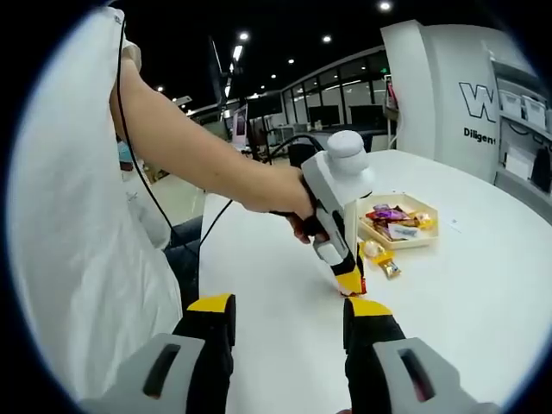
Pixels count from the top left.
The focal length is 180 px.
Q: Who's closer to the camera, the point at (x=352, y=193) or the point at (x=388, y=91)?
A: The point at (x=352, y=193) sits closer.
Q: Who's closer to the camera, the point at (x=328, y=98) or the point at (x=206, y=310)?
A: The point at (x=206, y=310) sits closer.
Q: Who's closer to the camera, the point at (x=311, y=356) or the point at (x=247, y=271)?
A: The point at (x=311, y=356) sits closer.
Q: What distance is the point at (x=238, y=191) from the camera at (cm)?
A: 20.0cm from the camera.
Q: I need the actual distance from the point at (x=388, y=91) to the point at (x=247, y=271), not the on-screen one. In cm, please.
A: My estimate is 280.4cm.
